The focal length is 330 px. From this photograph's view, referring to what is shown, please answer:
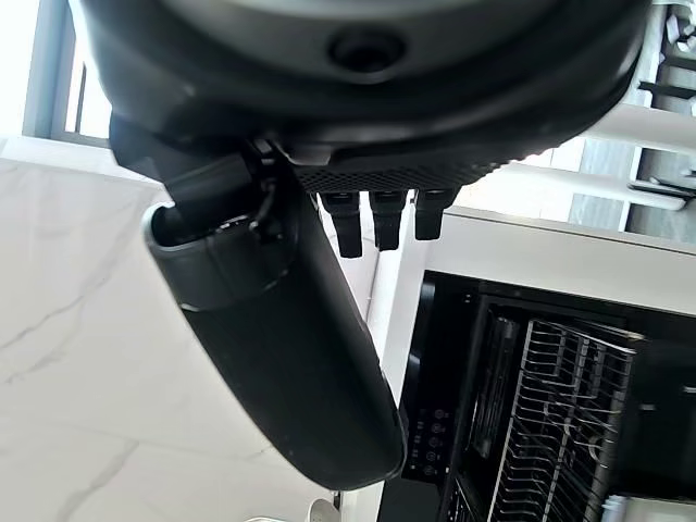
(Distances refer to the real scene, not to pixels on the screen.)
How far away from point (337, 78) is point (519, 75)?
26mm

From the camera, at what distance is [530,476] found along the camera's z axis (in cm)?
55.4

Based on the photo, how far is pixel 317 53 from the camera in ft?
0.14

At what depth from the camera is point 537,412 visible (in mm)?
546

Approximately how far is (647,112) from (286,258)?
2.119ft

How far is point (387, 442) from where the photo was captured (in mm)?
86

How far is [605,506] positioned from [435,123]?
34.7 cm

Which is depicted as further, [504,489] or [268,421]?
[504,489]

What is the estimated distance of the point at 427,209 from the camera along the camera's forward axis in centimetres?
13.2

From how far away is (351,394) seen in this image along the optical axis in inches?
3.01

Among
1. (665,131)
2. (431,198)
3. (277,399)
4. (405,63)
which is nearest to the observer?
(405,63)

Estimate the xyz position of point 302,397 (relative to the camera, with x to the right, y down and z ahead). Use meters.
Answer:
(-0.010, 0.028, 0.073)

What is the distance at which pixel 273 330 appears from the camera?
0.07 meters

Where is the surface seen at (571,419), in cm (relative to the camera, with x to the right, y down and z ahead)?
(36.3, 23.9, 53.7)

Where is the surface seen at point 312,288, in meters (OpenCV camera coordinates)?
(-0.007, 0.003, 0.065)

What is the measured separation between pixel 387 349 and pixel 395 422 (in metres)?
0.43

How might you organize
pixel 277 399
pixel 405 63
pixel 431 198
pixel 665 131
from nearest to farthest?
1. pixel 405 63
2. pixel 277 399
3. pixel 431 198
4. pixel 665 131

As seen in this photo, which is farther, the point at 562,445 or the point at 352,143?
the point at 562,445

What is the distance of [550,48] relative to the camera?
4.5 cm

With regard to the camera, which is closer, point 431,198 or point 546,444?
point 431,198

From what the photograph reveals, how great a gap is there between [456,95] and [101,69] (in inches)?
2.02

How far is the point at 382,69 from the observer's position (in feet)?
0.15

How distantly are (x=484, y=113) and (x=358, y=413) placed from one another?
0.07 meters
